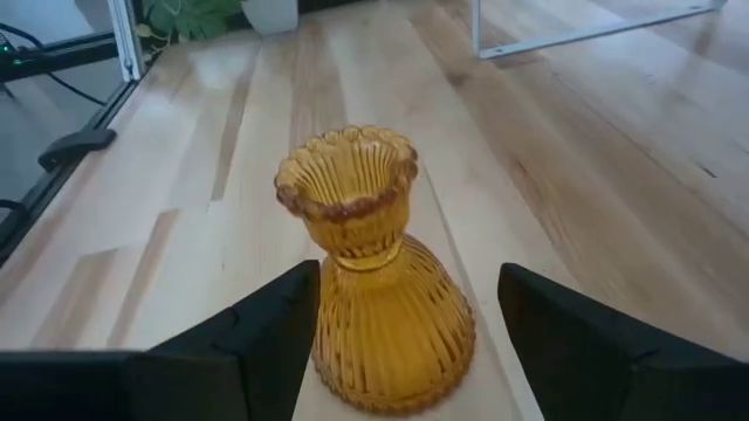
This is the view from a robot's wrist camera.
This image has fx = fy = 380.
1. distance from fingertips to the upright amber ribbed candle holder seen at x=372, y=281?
1.9 centimetres
